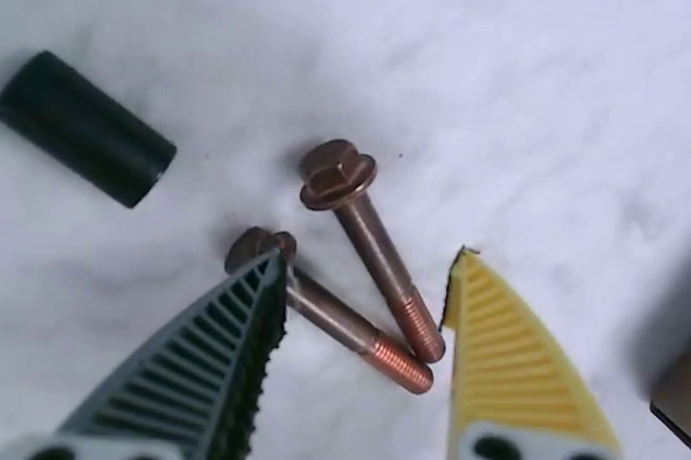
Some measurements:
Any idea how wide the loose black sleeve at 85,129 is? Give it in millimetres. 17
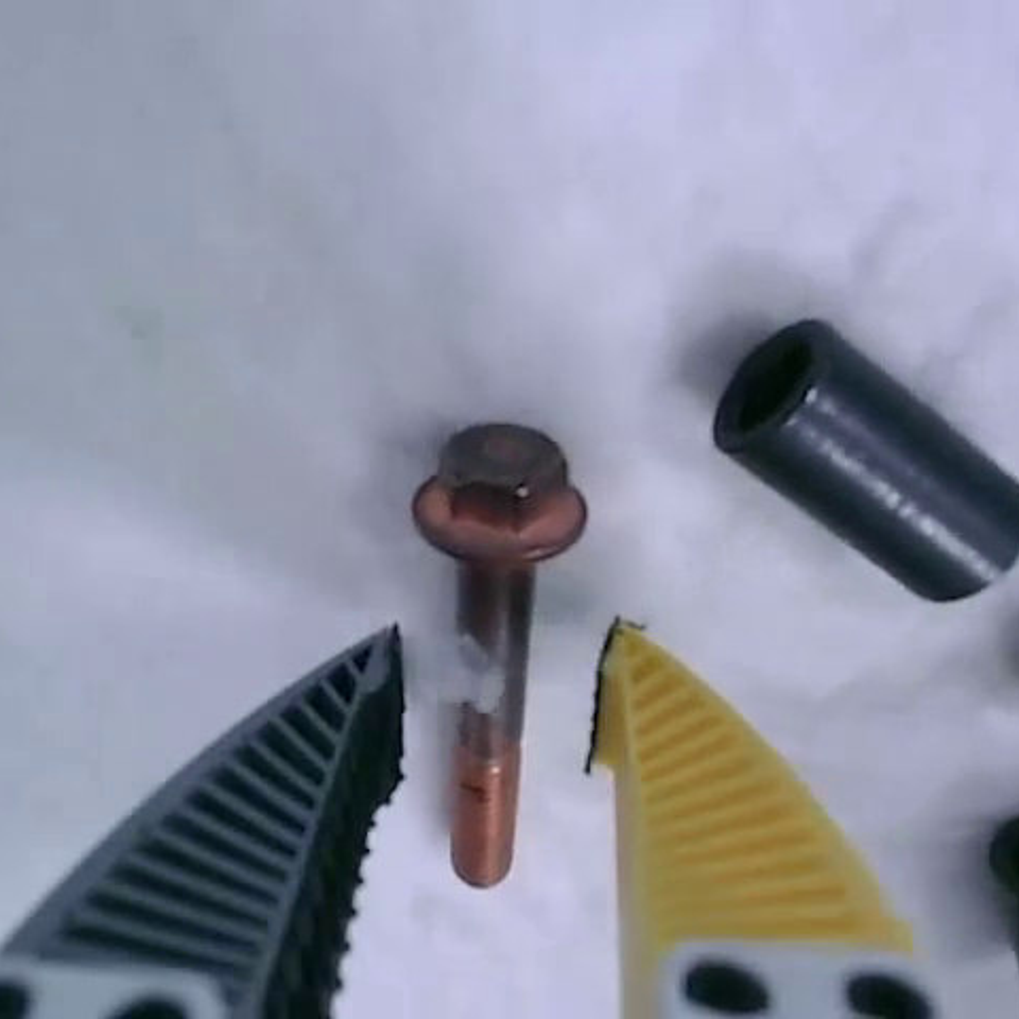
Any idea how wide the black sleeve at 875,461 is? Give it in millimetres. 16
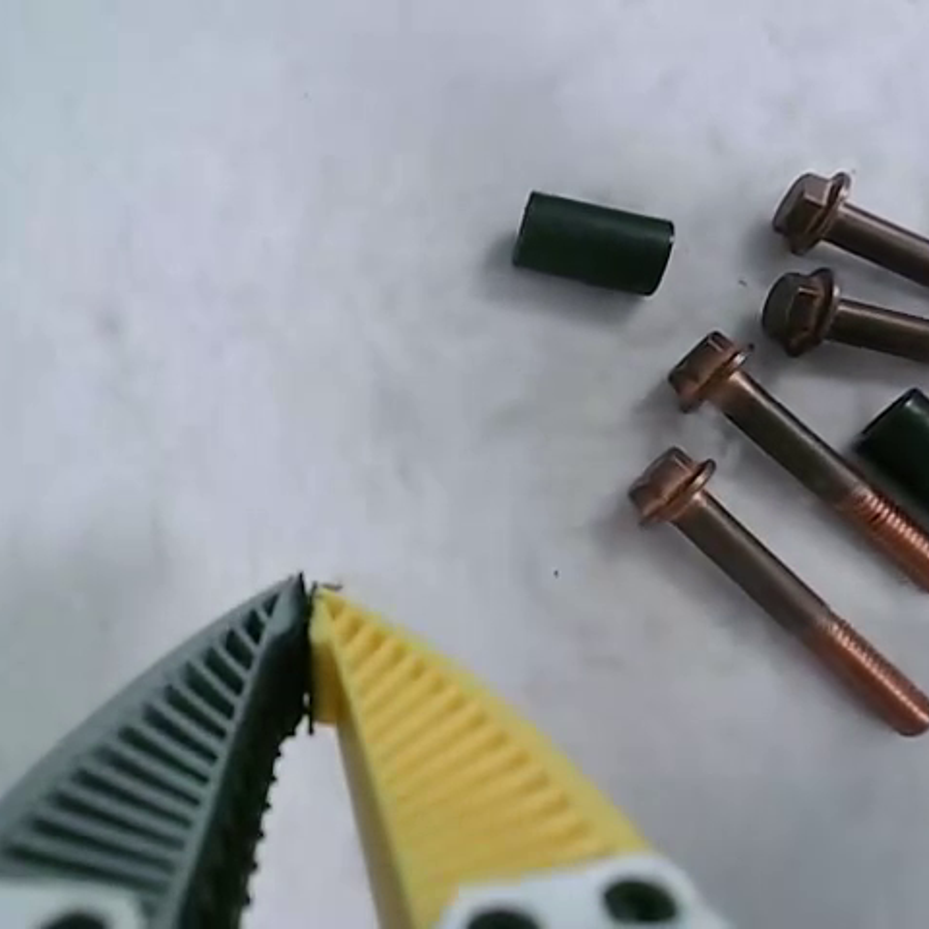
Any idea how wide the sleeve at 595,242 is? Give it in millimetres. 16
